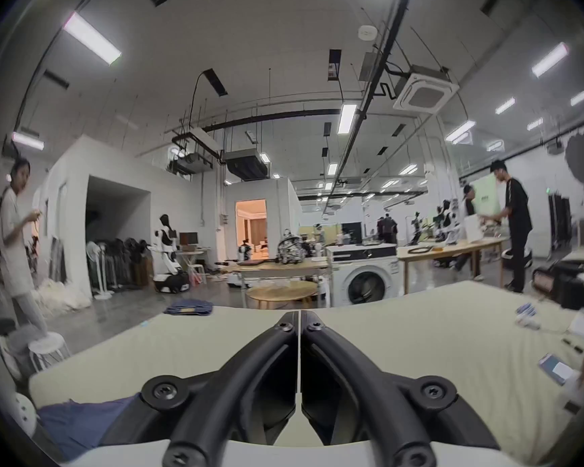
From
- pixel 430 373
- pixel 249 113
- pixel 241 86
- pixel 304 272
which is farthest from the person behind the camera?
pixel 249 113

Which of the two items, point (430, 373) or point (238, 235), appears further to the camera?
point (238, 235)

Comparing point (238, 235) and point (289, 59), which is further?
point (238, 235)

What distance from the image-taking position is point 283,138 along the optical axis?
751.6 cm

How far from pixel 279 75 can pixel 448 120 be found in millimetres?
6670

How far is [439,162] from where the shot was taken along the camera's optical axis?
5.194 m

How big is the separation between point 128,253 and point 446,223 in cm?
740.8

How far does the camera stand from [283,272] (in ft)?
5.410

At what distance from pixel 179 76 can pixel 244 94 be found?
6.643 feet

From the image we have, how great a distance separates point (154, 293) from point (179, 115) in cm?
569.1

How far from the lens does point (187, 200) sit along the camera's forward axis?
5.606 metres

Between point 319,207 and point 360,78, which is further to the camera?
point 319,207

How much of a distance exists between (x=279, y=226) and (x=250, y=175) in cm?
202.1

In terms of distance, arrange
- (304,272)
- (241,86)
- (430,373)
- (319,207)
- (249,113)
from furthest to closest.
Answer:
(319,207)
(249,113)
(241,86)
(304,272)
(430,373)

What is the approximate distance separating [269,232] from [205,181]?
287.0 centimetres

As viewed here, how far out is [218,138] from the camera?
5.842 m

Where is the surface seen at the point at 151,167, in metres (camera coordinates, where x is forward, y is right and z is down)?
(4.073, -3.789, -1.737)

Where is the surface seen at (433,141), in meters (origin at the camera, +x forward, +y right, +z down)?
(5.200, 5.153, -3.348)

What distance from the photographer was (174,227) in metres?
4.919

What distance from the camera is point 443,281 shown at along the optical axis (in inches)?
107.26

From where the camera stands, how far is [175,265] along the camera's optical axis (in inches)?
131.86

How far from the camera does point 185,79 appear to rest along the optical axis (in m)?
3.558

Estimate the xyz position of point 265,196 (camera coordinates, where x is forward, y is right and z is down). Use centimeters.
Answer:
(664.8, -95.4, -128.8)
